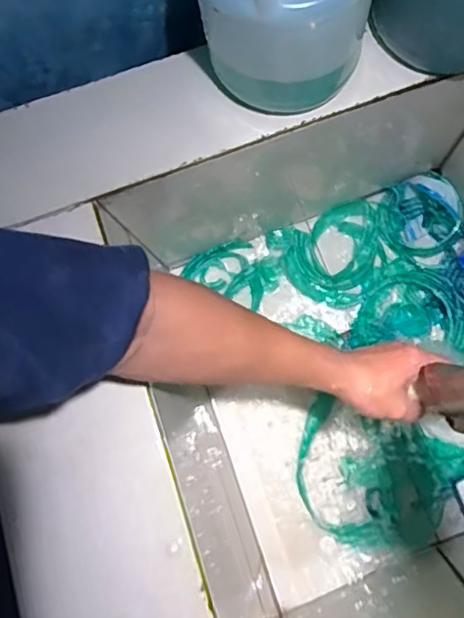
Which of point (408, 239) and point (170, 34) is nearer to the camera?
point (170, 34)

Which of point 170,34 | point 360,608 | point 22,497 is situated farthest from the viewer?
point 360,608

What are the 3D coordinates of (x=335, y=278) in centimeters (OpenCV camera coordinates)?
(16.4, -5.3, 88.2)

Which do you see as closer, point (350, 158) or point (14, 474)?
point (14, 474)

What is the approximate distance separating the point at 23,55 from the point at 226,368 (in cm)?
40.7

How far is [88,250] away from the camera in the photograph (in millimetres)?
317

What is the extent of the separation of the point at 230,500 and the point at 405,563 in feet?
0.811

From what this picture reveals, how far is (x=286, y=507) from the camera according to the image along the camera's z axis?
34.15 inches

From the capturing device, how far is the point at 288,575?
85.8 centimetres

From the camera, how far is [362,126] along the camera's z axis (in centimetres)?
82.2

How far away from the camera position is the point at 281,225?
2.983ft

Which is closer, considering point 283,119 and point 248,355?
point 248,355

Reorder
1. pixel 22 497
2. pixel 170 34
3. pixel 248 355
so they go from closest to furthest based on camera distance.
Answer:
pixel 248 355 → pixel 22 497 → pixel 170 34

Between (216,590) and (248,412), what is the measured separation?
0.736 ft

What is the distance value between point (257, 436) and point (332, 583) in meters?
0.207

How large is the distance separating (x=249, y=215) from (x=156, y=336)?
1.659 ft

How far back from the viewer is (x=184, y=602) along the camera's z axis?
510 millimetres

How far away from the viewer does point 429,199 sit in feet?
2.763

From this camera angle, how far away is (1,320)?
25.9 centimetres

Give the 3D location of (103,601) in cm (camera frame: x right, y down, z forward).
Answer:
(-9.7, 22.2, 52.4)

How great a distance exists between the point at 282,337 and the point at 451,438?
454mm

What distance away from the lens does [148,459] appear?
0.527 metres

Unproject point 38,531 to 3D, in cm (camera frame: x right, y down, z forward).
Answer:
(-15.5, 17.4, 53.9)
